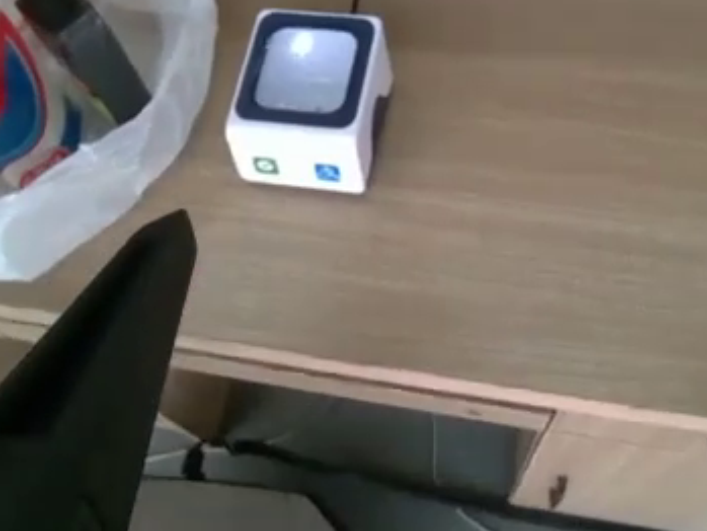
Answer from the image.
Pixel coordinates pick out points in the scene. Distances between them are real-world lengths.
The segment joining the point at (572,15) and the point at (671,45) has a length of 84 mm.
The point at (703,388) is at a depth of 397 mm.
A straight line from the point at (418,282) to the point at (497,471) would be 703 mm long.
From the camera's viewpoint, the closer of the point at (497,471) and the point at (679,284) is the point at (679,284).
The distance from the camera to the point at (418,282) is 449 mm.
